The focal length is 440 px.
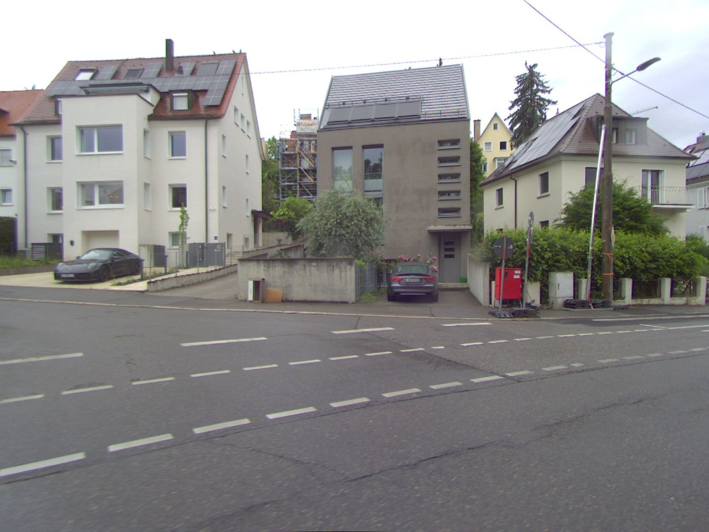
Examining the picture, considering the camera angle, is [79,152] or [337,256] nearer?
[337,256]

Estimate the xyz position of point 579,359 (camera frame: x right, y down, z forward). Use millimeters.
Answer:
(3485, 1395, 6863)

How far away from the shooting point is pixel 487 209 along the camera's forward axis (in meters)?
35.8

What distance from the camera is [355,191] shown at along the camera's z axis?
18.4 m

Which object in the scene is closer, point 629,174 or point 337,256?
point 337,256

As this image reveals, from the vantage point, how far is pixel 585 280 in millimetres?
15154

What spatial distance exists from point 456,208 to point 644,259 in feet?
26.8

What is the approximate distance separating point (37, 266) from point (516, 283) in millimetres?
22766

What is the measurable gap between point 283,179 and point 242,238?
29719 millimetres

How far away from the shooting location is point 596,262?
16.4 m

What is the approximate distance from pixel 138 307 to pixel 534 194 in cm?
2597

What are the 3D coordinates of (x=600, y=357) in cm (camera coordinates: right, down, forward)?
(387, 139, 700)

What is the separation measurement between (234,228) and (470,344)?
2362 centimetres

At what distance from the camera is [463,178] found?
2189 cm

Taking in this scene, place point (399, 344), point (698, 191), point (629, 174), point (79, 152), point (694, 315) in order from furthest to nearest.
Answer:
point (698, 191) > point (629, 174) > point (79, 152) > point (694, 315) > point (399, 344)

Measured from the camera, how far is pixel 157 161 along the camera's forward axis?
83.9 feet

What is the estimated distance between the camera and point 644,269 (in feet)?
58.3

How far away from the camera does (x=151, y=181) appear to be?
25.6 metres

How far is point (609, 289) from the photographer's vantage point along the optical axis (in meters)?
16.7

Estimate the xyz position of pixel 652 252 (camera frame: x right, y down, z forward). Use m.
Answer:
(11.83, -0.50, 17.75)

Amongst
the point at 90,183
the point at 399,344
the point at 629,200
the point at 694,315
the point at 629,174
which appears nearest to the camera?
the point at 399,344

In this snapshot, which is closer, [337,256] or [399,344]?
[399,344]

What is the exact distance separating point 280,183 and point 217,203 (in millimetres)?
35490
